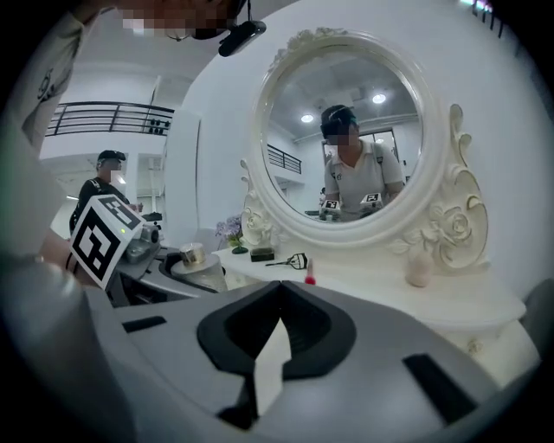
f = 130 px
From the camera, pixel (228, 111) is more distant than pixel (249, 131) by 18.5 centimetres.
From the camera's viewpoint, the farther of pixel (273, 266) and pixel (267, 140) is pixel (267, 140).
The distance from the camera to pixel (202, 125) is 87.0 centimetres.
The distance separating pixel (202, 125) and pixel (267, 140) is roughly 92.1 centimetres.
